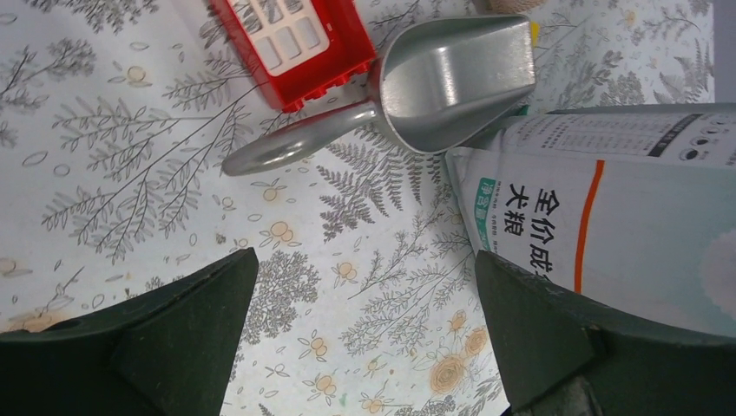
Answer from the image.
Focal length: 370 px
gripper advance to level with the metal scoop located at (450, 75) (centimeters) = 18.0
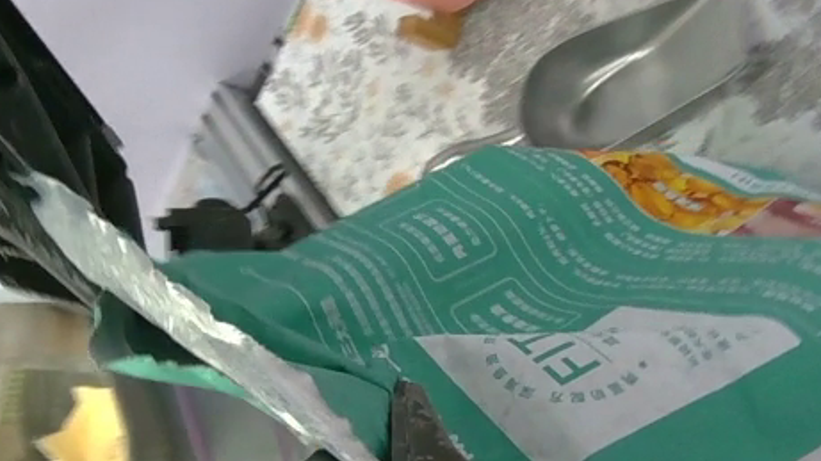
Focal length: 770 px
gripper advance to level with the metal scoop located at (615, 86) (centimeters) = 33.2
